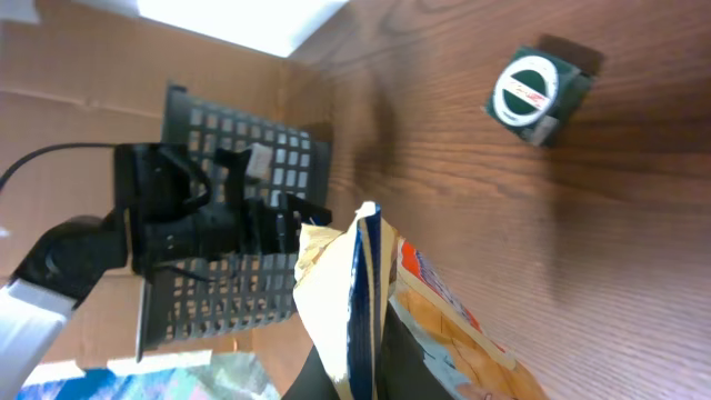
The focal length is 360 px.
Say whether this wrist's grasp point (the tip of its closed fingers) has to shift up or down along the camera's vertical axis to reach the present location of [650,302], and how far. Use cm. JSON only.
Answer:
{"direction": "down", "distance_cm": 3.1}

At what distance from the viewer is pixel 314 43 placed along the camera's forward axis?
80.1cm

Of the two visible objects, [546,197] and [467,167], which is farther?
[467,167]

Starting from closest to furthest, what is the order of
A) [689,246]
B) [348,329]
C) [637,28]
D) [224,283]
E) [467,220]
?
[348,329] → [689,246] → [637,28] → [467,220] → [224,283]

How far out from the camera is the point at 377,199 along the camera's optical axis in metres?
0.510

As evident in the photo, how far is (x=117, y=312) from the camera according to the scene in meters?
0.826

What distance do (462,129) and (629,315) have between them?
0.717 feet

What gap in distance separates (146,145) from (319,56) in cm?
49.7

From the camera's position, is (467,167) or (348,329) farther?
(467,167)

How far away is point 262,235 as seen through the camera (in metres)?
0.393

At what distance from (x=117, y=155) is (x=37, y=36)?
0.664 m

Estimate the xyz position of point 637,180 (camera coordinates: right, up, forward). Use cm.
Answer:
(18.9, 1.2, 23.7)

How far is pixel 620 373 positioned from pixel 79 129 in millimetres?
1000

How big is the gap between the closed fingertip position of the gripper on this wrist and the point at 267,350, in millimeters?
875

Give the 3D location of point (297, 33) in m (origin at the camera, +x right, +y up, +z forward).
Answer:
(-0.133, 0.398, 0.868)

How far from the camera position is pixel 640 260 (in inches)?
9.11

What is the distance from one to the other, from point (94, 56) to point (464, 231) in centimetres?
89.4

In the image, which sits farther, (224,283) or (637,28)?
(224,283)

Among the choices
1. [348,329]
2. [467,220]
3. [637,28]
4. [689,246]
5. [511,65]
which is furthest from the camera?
[467,220]

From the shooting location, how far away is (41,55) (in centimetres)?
75.7

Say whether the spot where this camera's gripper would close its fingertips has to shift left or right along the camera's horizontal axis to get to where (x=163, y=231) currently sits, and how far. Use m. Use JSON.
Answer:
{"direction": "left", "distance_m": 0.189}

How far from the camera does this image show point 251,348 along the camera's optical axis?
39.18 inches

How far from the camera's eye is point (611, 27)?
0.850 ft

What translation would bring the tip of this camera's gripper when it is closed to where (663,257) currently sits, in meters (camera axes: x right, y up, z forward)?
(0.193, -0.002, 0.126)

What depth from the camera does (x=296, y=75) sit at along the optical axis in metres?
0.890

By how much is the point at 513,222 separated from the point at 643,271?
0.331 ft

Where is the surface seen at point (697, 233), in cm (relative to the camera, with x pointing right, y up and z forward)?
(20.2, -2.1, 20.9)
